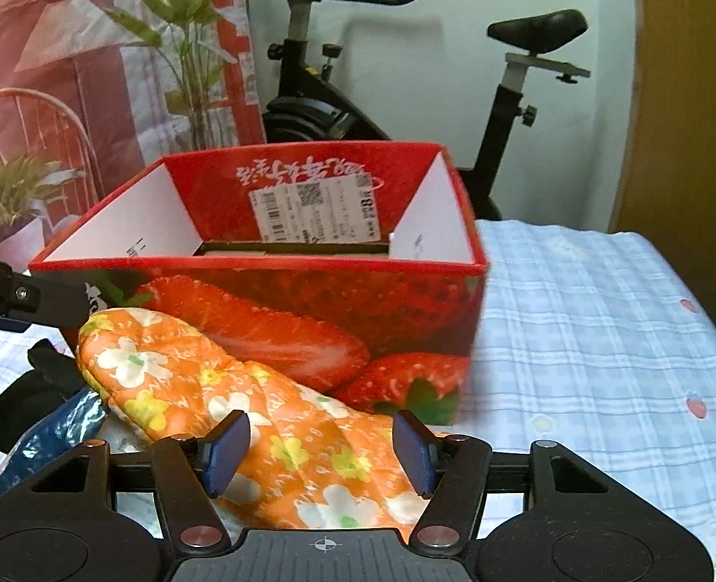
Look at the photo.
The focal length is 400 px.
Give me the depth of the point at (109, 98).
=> Its depth is about 59.4cm.
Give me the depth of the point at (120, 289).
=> Its depth is about 21.9cm.
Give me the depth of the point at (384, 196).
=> Its depth is about 40.1cm.
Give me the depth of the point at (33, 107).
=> Its depth is about 45.4cm.
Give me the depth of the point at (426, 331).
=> Its depth is about 21.3cm.
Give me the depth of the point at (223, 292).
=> Its depth is about 21.1cm.
